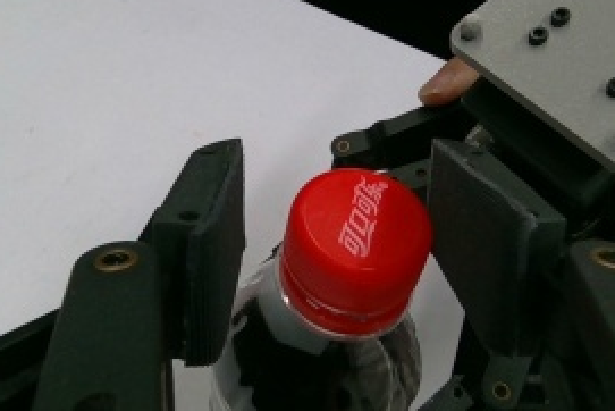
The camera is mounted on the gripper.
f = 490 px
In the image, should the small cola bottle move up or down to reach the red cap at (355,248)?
up

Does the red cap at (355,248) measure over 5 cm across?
No

